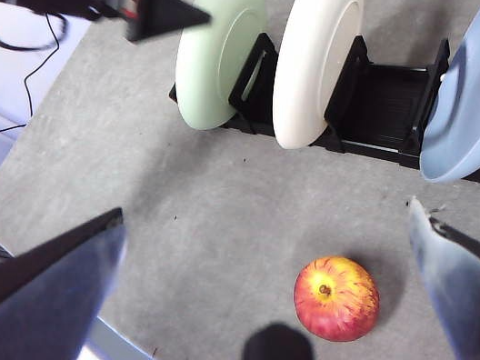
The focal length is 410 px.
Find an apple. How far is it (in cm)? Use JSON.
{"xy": [335, 298], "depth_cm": 34.9}
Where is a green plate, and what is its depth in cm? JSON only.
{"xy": [213, 51], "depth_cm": 42.9}
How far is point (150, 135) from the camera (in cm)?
65.0
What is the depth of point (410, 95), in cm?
46.8
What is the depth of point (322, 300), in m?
0.35
